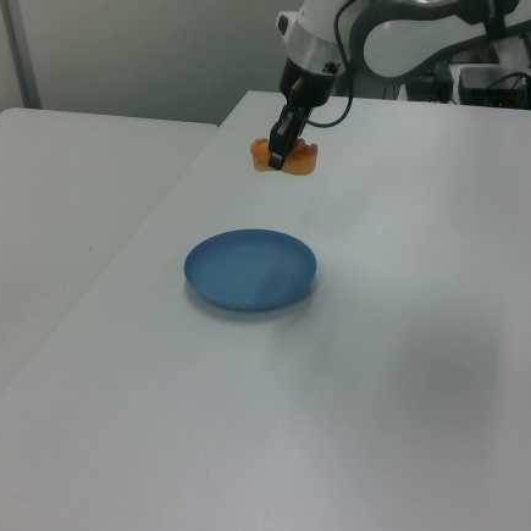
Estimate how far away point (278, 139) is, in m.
1.082
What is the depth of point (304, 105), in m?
1.051
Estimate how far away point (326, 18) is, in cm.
95.7
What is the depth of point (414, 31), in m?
0.852
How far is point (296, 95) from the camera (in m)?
1.044
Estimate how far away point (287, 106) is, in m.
1.061
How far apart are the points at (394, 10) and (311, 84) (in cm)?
18.7
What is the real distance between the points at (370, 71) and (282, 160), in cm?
27.1
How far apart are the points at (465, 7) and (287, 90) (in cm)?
28.3
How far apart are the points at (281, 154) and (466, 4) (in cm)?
36.8
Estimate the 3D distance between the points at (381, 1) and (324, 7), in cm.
8.8
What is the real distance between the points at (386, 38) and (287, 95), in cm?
21.5
